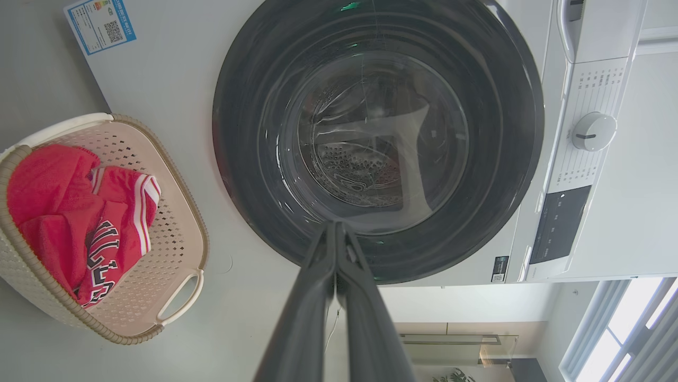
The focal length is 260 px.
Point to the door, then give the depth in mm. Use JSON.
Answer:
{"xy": [508, 159], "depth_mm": 351}

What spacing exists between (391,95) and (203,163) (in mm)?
315

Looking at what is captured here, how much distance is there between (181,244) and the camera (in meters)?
0.447

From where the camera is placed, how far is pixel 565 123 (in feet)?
1.145

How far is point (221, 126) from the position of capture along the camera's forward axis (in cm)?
35.2

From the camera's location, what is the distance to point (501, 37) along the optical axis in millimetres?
289

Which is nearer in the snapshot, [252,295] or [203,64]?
[203,64]

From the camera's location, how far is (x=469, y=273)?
491mm

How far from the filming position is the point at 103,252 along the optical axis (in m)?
0.331

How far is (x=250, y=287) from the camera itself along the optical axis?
1.838 feet

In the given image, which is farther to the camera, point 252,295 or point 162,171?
point 252,295

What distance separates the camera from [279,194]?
1.426 feet

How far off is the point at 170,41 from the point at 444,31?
35.9 cm

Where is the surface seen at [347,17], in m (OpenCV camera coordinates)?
(0.008, -0.228, 0.312)

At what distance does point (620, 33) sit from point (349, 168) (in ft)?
1.304

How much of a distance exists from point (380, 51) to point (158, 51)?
1.004 ft

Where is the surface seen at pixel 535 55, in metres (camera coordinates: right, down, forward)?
(0.243, -0.184, 0.312)
